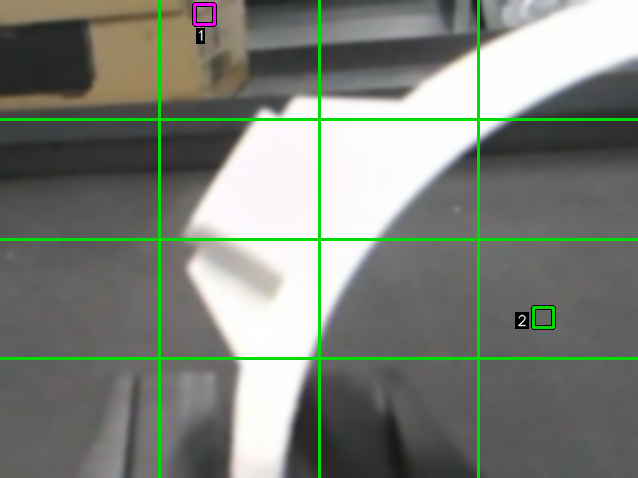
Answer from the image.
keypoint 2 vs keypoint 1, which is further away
keypoint 1
